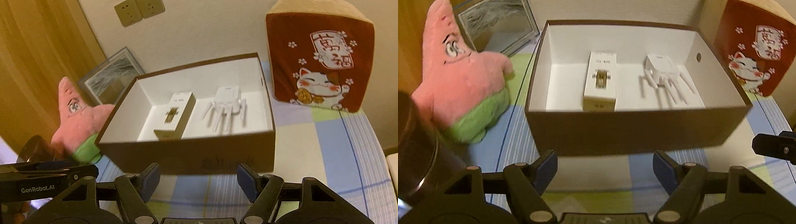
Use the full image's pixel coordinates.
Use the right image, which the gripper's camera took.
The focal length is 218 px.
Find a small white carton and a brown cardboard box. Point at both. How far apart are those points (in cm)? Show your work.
Small white carton: pixel (601, 81), depth ≈ 41.6 cm
Brown cardboard box: pixel (634, 131), depth ≈ 29.7 cm
Gap in the image plane ≈ 9.2 cm
Depth gap = 41.6 - 29.7 = 11.9 cm
Total distance = sqrt(gap in the image plane^2 + depth gap^2) = sqrt(9.2^2 + 11.9^2) = 15.0 cm
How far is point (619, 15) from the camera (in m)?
0.595
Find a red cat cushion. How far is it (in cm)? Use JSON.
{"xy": [755, 38], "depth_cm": 38.9}
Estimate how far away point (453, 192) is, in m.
0.068
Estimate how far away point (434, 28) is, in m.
0.253
